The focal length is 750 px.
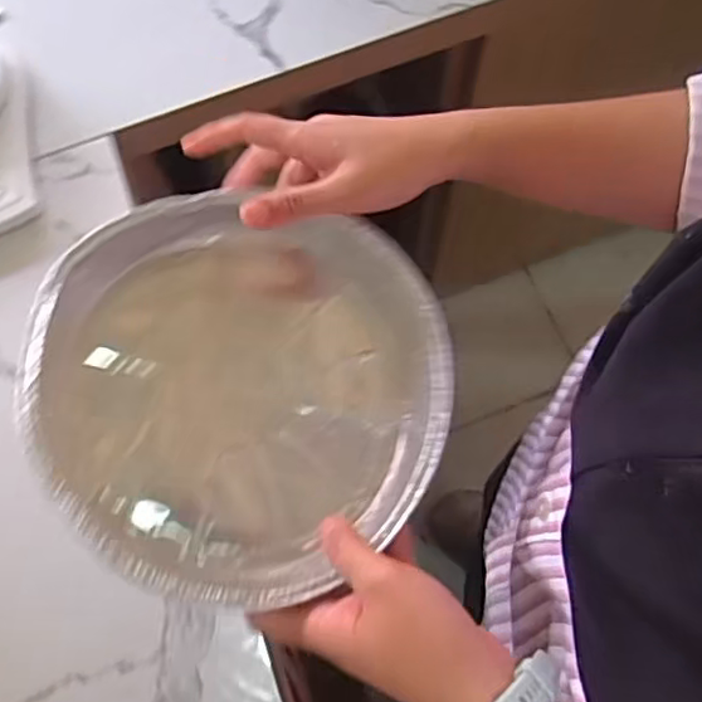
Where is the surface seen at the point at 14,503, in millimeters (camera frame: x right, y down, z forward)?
(-218, 97, 493)

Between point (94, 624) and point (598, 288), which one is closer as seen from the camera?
point (94, 624)

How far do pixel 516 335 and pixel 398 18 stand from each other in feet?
2.65

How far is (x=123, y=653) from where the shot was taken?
467mm

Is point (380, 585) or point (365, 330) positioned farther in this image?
point (365, 330)

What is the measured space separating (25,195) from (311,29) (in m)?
0.26

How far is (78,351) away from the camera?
43.1 cm

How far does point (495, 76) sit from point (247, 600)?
0.63 m

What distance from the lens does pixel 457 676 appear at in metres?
0.34

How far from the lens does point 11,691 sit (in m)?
0.46

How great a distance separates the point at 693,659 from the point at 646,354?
9.5 centimetres

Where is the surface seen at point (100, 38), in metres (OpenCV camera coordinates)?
(-0.204, -0.255, 0.579)

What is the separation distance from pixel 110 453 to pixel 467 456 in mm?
921

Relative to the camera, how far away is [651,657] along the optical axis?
0.727 feet

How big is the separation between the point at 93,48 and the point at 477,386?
89.3cm

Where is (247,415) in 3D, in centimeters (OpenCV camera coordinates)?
(-6.0, 3.5, 43.5)

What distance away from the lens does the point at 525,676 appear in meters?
0.35

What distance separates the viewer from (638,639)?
22.6cm

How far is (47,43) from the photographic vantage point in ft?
1.89

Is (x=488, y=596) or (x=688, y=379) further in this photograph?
(x=488, y=596)

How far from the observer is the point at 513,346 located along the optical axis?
1.31 m

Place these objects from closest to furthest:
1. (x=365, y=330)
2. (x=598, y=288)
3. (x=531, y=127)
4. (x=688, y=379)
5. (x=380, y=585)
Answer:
(x=688, y=379), (x=380, y=585), (x=531, y=127), (x=365, y=330), (x=598, y=288)

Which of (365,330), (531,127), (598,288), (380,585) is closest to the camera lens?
(380,585)
